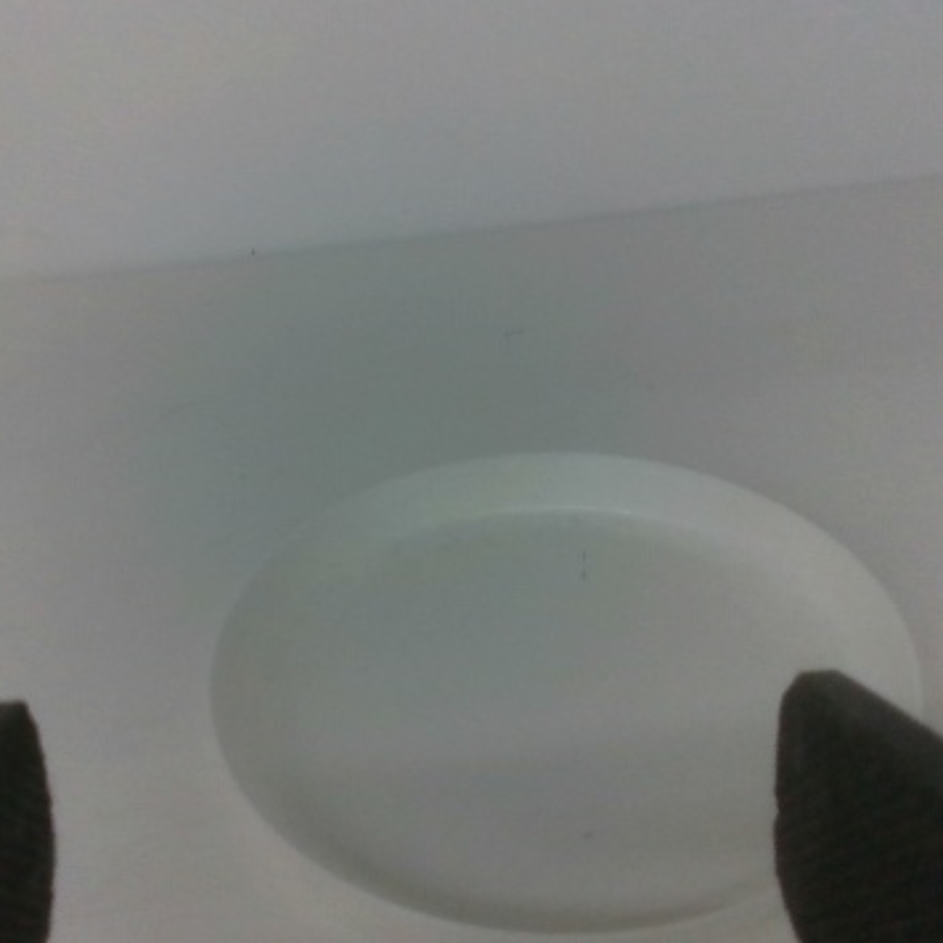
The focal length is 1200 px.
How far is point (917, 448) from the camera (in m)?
0.431
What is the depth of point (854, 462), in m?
0.426
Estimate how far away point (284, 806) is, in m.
0.306
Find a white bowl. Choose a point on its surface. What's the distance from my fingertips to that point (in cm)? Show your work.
Where the fingertips would meet: pixel (423, 779), depth ≈ 11.9 cm
White bowl: pixel (565, 684), depth ≈ 34.0 cm
Forward = object depth - fingertip depth = 34.0 - 11.9 = 22.1 cm
Right of the fingertips ≈ 4.8 cm
Down from the fingertips ≈ 3.1 cm
Distance = √(forward² + right² + down²) = √(22.1² + 4.8² + 3.1²) = 22.8 cm
